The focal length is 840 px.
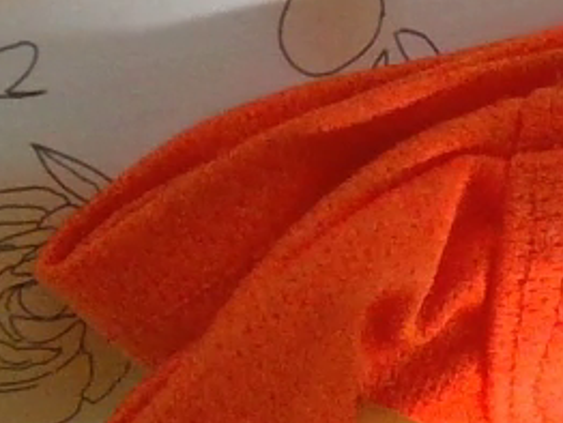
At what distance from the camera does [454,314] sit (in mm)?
87

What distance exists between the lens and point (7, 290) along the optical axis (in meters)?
0.078

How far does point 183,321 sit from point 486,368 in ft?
0.109

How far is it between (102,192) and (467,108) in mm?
38

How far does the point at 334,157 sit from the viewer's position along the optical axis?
80mm

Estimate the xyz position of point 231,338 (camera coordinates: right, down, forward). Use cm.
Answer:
(-0.4, 1.0, 6.7)

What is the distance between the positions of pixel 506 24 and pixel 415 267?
3.4 cm

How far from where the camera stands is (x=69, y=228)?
78 millimetres

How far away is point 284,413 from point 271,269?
0.012 meters

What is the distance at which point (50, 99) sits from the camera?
0.243ft

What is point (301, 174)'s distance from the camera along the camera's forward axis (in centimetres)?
7.9

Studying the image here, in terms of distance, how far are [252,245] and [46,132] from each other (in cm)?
2.1

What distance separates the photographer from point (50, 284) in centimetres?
7.8

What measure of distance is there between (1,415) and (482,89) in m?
0.058

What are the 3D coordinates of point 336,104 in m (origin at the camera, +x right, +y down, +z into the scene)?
(0.005, -0.011, 0.082)

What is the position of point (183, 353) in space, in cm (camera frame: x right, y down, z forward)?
(-0.8, 1.1, 6.8)

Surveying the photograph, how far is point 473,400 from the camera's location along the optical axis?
0.300 ft

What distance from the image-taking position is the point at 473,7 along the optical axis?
3.62 inches
